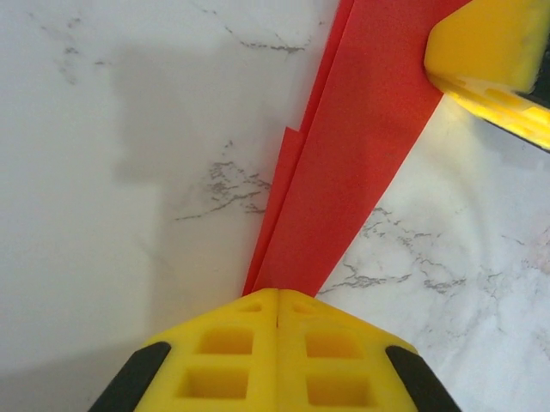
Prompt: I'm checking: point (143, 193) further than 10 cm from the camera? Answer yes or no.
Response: no

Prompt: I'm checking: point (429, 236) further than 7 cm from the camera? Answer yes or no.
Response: yes

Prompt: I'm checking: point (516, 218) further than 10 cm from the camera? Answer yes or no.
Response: yes

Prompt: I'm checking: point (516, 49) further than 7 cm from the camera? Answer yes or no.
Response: yes

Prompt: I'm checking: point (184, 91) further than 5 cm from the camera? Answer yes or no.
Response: yes

